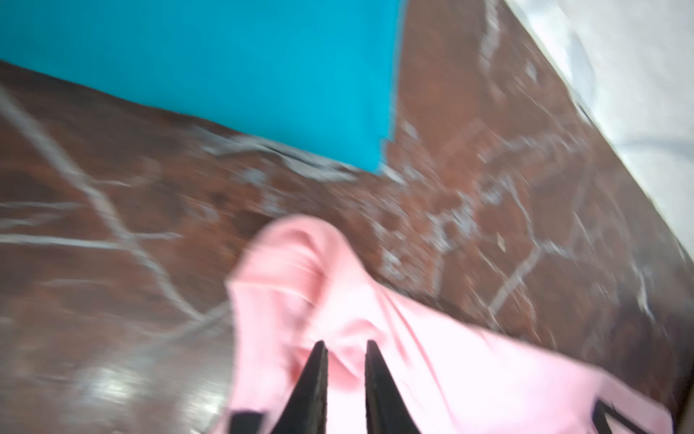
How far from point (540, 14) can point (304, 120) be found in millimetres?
264

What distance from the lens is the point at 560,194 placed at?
0.785ft

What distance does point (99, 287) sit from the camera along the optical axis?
0.116 meters

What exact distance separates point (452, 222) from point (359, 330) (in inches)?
4.15

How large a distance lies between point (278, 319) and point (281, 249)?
0.040 metres

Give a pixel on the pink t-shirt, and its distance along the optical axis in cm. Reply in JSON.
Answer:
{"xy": [450, 357], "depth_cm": 19.3}

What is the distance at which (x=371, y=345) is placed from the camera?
9.0 cm

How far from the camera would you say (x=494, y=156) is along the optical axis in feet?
0.667

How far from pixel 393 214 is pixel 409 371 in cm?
10.7

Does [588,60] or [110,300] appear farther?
[588,60]

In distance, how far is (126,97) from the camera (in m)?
0.100

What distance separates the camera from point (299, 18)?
111 millimetres

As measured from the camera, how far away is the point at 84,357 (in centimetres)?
11.5

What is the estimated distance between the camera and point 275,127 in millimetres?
115

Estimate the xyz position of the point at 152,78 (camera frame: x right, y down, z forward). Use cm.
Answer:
(-7.5, -5.0, 9.4)

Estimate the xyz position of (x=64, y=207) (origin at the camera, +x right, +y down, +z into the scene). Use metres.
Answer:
(-0.127, -0.004, 0.109)

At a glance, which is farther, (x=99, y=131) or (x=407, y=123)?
(x=407, y=123)

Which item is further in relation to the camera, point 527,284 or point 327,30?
point 527,284
